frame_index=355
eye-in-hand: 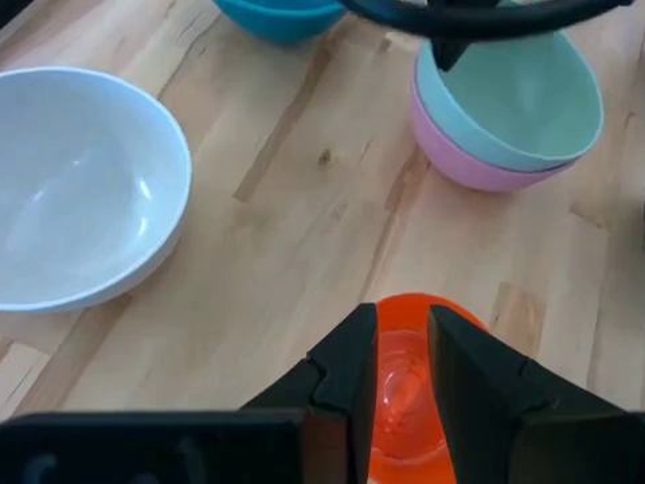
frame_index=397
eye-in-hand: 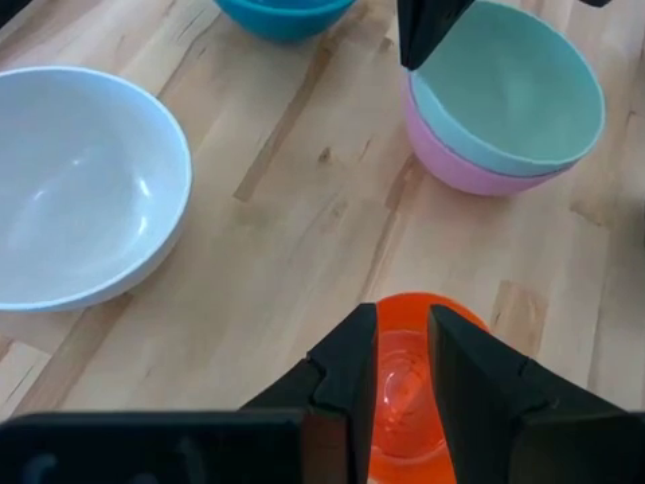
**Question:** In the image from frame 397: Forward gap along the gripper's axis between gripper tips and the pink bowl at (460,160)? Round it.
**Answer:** ~22 cm

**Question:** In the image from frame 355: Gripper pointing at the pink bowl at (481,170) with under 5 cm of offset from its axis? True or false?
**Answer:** false

